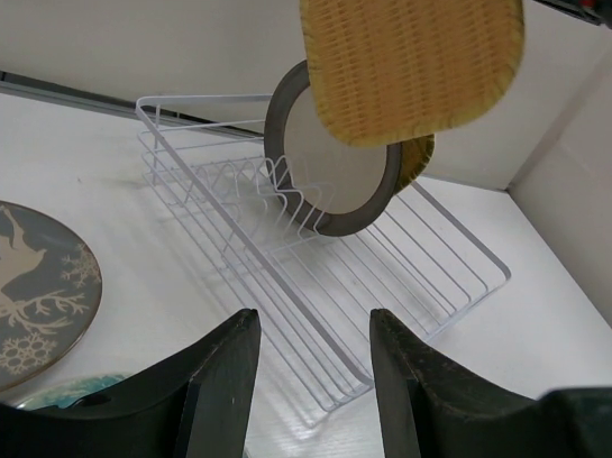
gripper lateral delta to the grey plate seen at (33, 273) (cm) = 26.6 left
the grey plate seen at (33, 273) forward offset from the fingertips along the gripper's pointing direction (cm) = 16.7
